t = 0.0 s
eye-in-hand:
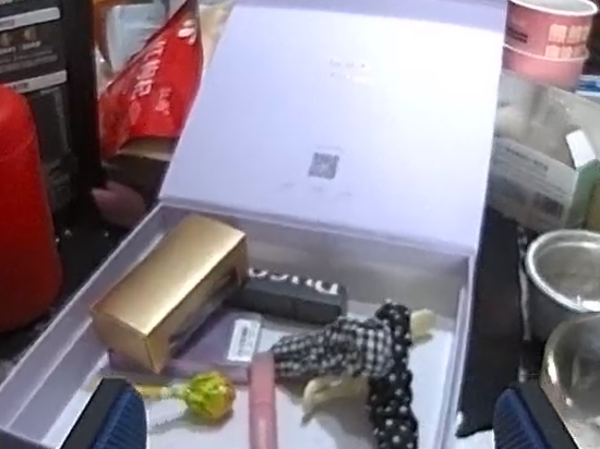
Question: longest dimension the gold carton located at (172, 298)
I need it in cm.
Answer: The span of the gold carton located at (172, 298) along its longest direction is 10.9 centimetres.

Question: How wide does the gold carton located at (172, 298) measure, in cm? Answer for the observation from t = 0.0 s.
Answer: The true width of the gold carton located at (172, 298) is 5.2 centimetres.

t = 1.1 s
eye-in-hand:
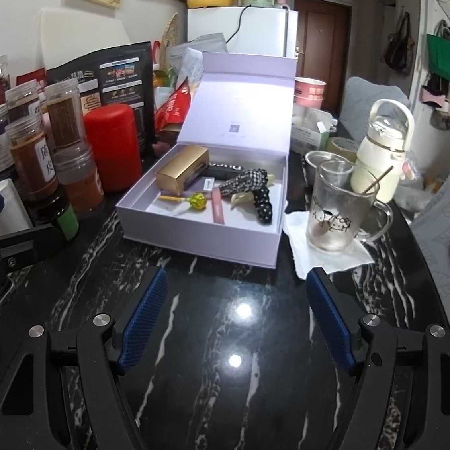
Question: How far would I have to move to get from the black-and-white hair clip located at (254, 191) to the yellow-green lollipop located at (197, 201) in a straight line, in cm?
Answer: The real-world distance between the black-and-white hair clip located at (254, 191) and the yellow-green lollipop located at (197, 201) is approximately 9.2 centimetres.

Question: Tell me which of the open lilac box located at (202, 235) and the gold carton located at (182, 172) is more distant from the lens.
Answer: When the open lilac box located at (202, 235) and the gold carton located at (182, 172) are compared by camera distance, the farther is the gold carton.

